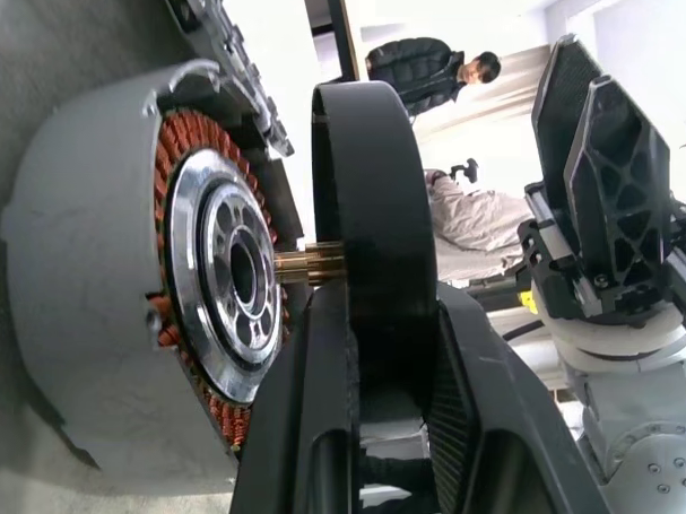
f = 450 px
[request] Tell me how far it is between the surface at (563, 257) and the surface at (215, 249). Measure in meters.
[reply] 0.134
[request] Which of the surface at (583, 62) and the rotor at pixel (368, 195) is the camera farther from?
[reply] surface at (583, 62)
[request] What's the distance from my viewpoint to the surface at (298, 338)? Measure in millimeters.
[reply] 76
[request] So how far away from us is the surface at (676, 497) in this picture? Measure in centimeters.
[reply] 20.8
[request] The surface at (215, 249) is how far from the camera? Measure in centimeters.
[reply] 9.2
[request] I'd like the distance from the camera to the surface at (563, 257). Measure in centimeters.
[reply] 16.9
